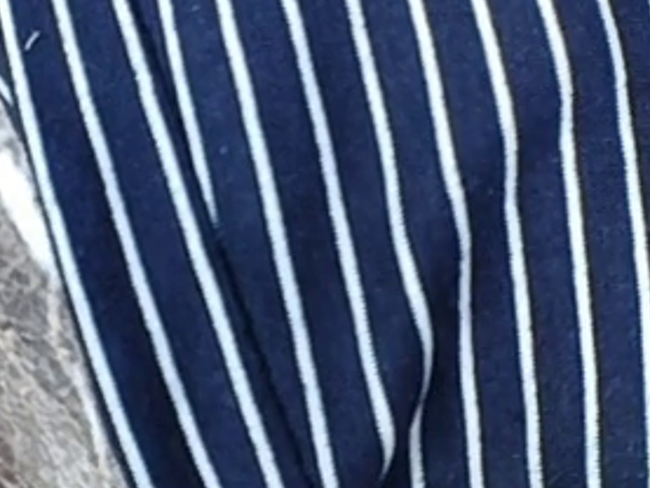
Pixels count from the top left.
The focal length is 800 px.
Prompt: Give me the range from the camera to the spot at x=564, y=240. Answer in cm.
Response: Roughly 8.3 cm

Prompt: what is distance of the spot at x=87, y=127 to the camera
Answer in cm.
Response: Roughly 9.2 cm

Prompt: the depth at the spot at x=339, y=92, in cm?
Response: Roughly 8.6 cm

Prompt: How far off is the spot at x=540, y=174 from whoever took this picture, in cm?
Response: Roughly 8.3 cm

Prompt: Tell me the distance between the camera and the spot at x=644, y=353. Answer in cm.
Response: Roughly 8.2 cm

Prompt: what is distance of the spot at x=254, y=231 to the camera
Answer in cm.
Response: Roughly 8.9 cm

